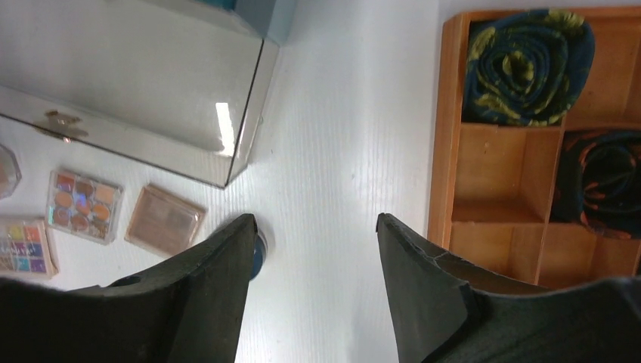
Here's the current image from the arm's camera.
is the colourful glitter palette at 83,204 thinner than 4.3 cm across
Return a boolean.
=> False
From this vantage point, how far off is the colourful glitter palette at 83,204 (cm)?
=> 34.4 cm or so.
